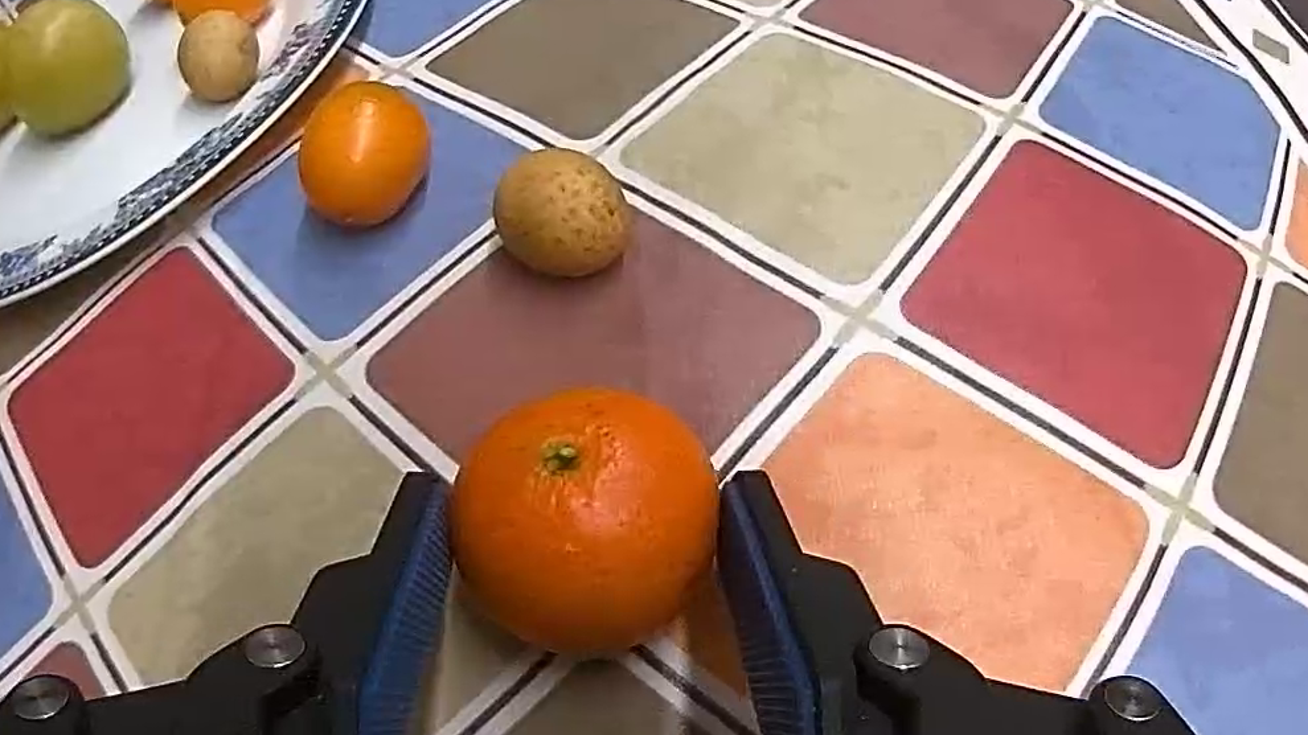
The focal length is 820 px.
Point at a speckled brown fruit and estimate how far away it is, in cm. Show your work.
Pixel: (560, 214)
Endpoints: (493, 213), (630, 213)
Apparent span = 630 − 493 = 137 px
True span ≈ 2.7 cm
Distance from the camera = focal length × true span ÷ apparent span = 820 × 2.7 ÷ 137 = 16.2 cm
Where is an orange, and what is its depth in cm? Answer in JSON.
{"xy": [582, 512], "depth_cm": 10.4}
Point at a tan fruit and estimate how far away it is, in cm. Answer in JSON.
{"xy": [214, 53], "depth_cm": 21.9}
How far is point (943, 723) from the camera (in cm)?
6.3
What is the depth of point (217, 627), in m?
0.131
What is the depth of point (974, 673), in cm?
7.0
